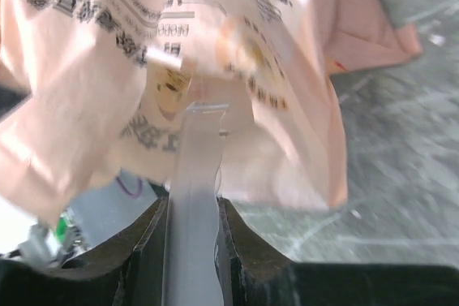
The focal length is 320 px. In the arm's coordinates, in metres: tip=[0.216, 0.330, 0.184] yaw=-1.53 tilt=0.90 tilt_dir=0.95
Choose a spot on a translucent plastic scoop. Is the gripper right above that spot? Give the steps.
Translucent plastic scoop: pixel (193, 297)
Where the gripper would land: (194, 205)
Error right in the image ≈ 0.024 m
Error up in the image ≈ -0.023 m
Image right, in the arm's axes = (cos(yaw), sin(yaw)) = (cos(-1.53), sin(-1.53)) = (0.041, -0.999)
Image up, in the arm's axes = (-sin(yaw), cos(yaw)) = (0.999, 0.041)
Move = error right * image right + error up * image up = 0.024 * (0.041, -0.999) + (-0.023) * (0.999, 0.041) = (-0.022, -0.025) m
New position = tip + move = (0.216, 0.330) + (-0.022, -0.025) = (0.194, 0.305) m
Length of the move = sqrt((-0.022)^2 + (-0.025)^2) = 0.033 m
Lined up (within 0.02 m)? 0.033 >= 0.02, so no
